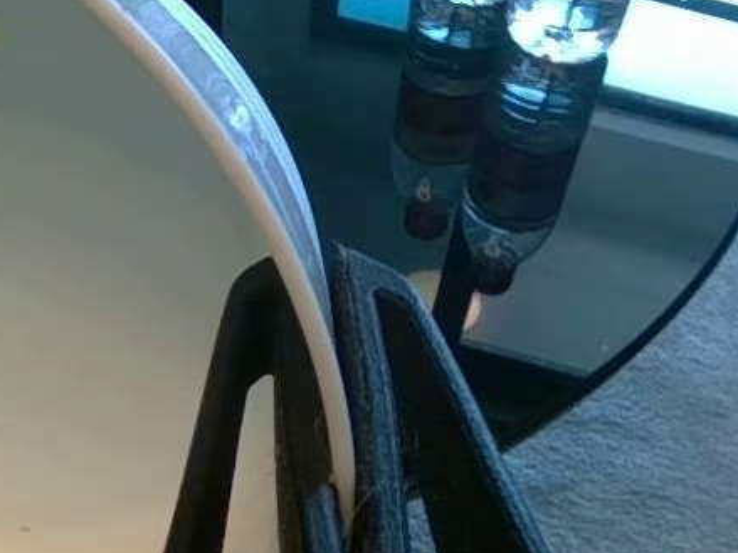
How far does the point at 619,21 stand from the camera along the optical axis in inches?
24.27

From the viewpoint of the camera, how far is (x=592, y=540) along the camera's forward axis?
910mm

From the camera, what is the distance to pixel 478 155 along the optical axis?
1.889 ft

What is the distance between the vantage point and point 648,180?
566mm

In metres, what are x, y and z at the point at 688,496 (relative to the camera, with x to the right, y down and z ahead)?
(0.268, 0.190, 0.955)

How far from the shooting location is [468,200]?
549 mm

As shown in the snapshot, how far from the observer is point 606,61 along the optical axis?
0.63m

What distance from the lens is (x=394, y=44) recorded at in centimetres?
63.8

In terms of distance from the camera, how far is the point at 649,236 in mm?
540

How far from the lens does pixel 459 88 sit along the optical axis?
61.0 cm
